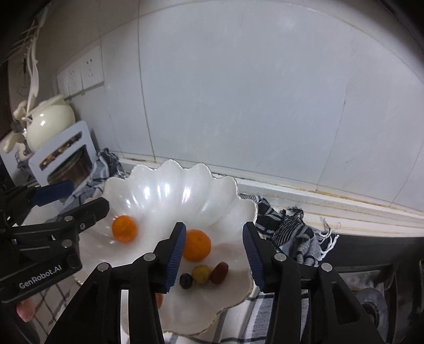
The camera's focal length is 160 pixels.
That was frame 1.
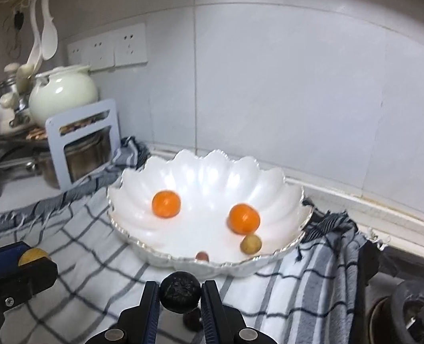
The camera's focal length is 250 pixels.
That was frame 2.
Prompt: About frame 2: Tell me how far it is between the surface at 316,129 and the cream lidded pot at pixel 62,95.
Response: 47.6 centimetres

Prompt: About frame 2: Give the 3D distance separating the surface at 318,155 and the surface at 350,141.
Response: 6.7 centimetres

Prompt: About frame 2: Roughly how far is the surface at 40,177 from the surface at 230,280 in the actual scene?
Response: 54.0 centimetres

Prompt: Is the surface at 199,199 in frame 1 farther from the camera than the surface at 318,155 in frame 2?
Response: no

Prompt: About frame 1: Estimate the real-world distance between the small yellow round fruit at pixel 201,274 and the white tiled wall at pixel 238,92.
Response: 25.6 centimetres

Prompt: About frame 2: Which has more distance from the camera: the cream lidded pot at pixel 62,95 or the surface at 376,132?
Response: the cream lidded pot at pixel 62,95

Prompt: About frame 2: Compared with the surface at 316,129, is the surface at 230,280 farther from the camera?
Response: no

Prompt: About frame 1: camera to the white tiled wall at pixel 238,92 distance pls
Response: 21.1 centimetres

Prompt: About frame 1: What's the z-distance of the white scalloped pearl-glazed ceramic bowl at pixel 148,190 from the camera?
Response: 28.9 centimetres

